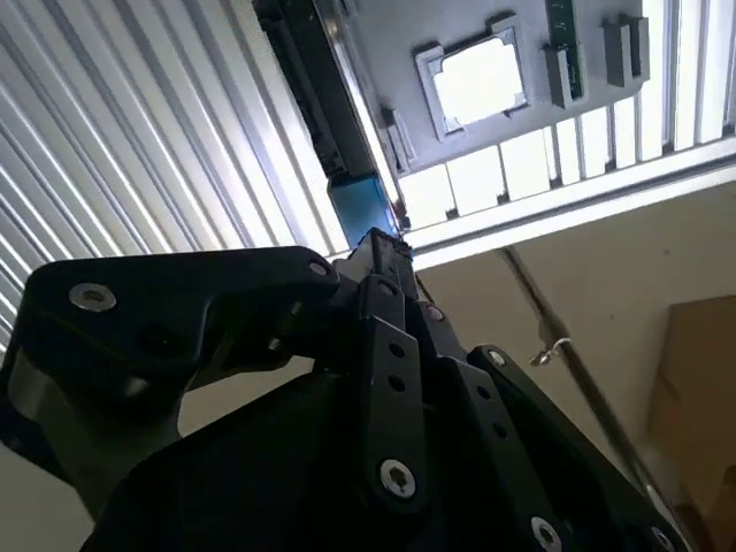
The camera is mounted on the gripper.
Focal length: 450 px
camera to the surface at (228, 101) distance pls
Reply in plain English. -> It's about 0.303 m away.
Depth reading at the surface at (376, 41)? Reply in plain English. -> The depth is 0.277 m.
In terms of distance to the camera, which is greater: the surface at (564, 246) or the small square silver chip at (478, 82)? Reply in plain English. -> The surface at (564, 246) is the more distant one.
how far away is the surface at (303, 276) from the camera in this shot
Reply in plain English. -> Roughly 0.100 m.
